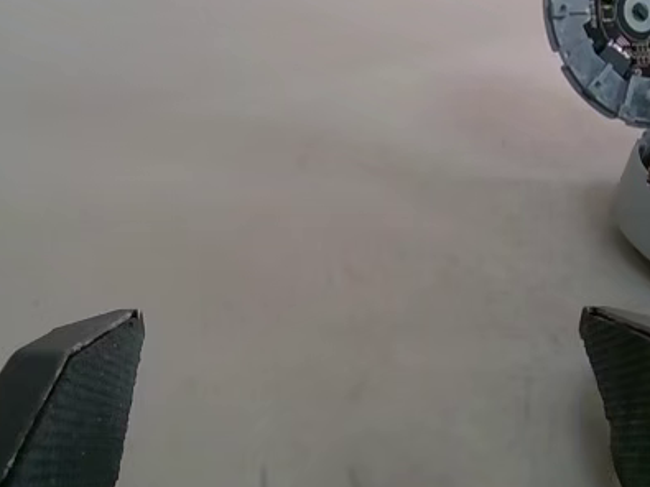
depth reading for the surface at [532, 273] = 23.3 cm
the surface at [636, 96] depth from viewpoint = 25.5 cm
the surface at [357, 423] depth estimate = 17.0 cm
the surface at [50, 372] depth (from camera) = 7.0 cm
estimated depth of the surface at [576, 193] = 27.8 cm
